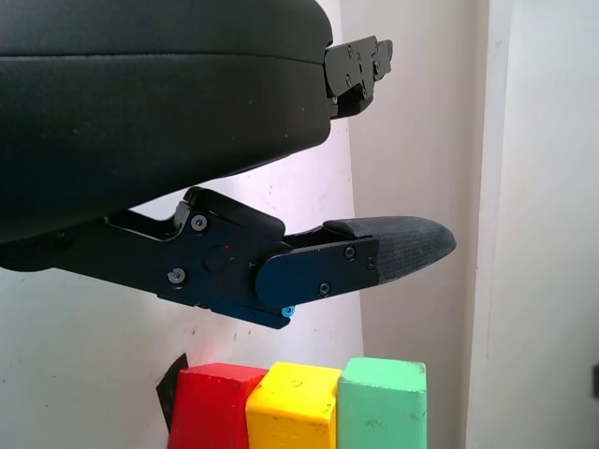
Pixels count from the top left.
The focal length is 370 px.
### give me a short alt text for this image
a black robot gripper above a row of three colourful blocks.

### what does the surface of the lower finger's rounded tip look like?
it's dark and matte with a fine, ridged-looking texture.

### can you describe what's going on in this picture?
a black robot gripper reaches in from the left, with its fingers pointing to the right. below it, red, yellow and green blocks sit side by side at the bottom of the view. the background is mostly plain, pale surfaces.

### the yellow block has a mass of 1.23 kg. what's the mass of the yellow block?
1.23 kg

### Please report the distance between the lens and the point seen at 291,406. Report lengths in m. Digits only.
0.185

